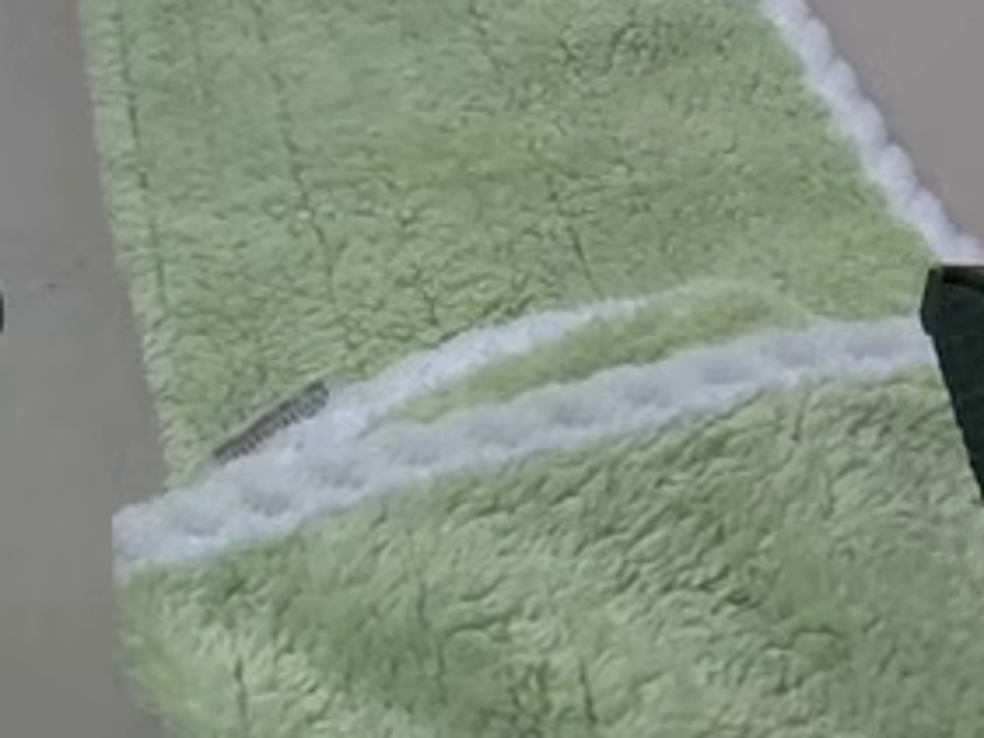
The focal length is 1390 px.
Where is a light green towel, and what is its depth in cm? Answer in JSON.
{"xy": [572, 638], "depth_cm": 13.5}
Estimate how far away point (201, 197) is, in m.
0.217
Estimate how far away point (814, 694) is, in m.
0.137
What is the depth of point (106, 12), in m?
0.249
